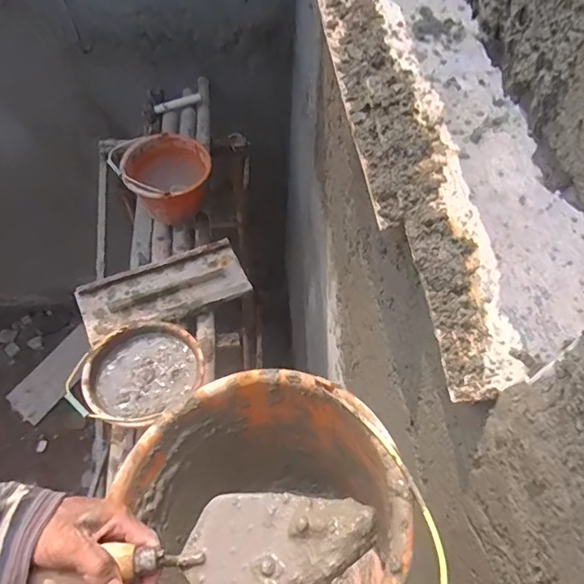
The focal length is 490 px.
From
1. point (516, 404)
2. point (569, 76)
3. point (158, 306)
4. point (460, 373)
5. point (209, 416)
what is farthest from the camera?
point (158, 306)

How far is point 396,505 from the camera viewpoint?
393 millimetres

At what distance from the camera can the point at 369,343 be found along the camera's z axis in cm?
96.2

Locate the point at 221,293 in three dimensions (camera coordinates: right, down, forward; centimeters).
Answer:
(-22.2, 0.5, 153.1)

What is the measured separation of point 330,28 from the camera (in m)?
0.781

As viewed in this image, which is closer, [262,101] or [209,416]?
[209,416]

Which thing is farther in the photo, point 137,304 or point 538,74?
point 137,304

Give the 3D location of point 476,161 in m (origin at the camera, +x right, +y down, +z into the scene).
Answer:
(0.231, -0.164, 0.620)

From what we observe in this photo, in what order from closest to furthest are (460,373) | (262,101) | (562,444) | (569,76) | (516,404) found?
(569,76) → (562,444) → (516,404) → (460,373) → (262,101)

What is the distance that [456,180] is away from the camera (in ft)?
1.979

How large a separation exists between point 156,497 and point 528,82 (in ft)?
1.661

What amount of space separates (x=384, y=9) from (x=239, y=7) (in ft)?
4.539

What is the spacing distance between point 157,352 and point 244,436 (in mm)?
757

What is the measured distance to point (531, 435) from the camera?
397mm

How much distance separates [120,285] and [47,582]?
1220 mm

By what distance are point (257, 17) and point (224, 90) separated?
337mm

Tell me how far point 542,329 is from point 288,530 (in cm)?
32.5

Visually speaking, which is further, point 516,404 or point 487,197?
point 487,197

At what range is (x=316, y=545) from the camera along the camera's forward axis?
40.4 centimetres

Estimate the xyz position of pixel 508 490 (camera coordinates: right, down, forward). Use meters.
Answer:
(0.191, 0.175, 0.436)

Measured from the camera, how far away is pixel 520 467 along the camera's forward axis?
42.0 centimetres

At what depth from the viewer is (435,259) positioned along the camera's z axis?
0.535m

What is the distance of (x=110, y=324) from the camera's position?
1.467 meters
